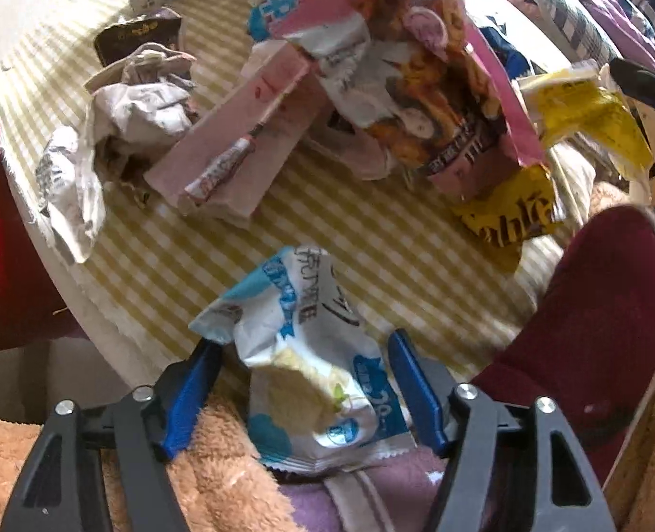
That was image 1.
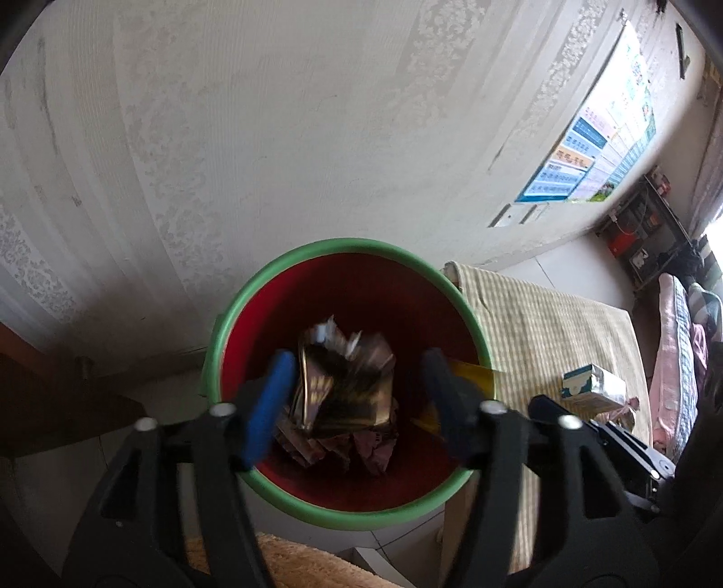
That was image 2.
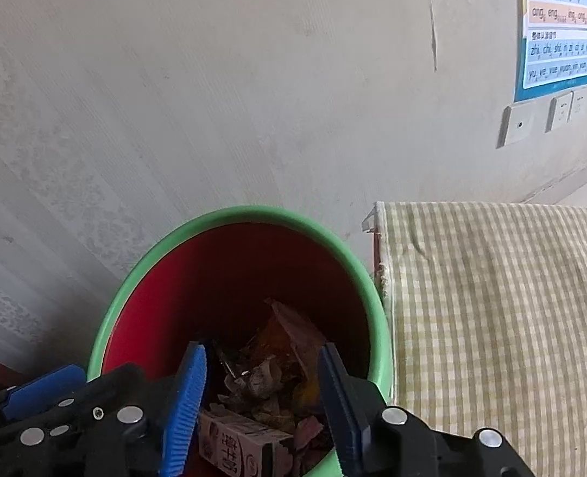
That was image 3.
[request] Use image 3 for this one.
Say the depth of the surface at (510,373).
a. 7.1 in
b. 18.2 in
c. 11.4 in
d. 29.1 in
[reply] a. 7.1 in
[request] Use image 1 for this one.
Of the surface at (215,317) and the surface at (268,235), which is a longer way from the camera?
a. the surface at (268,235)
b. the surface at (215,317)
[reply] a. the surface at (268,235)
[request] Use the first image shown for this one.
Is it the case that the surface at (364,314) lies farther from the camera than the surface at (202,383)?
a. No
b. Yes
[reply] b. Yes
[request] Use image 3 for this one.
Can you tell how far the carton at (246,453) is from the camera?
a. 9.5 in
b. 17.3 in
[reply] a. 9.5 in
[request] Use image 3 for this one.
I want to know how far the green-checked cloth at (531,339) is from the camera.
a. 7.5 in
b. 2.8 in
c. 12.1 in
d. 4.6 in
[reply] a. 7.5 in
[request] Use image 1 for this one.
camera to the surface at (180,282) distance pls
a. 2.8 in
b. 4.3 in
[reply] b. 4.3 in
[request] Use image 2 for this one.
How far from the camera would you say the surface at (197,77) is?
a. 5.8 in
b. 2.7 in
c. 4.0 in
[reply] a. 5.8 in
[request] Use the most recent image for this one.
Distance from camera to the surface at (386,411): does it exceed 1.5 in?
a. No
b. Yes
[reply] b. Yes
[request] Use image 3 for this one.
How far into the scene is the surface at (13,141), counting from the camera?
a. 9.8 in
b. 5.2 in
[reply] a. 9.8 in
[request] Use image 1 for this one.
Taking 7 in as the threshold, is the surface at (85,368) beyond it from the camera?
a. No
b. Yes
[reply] a. No
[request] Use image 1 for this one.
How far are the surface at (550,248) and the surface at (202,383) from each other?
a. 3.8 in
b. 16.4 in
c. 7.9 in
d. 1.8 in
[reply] c. 7.9 in
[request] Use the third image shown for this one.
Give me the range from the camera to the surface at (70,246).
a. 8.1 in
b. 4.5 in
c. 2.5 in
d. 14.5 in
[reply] d. 14.5 in
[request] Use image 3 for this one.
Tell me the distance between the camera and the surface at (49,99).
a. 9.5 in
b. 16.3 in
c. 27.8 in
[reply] a. 9.5 in
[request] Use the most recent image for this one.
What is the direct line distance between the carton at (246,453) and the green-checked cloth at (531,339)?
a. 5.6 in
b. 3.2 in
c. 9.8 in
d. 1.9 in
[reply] c. 9.8 in
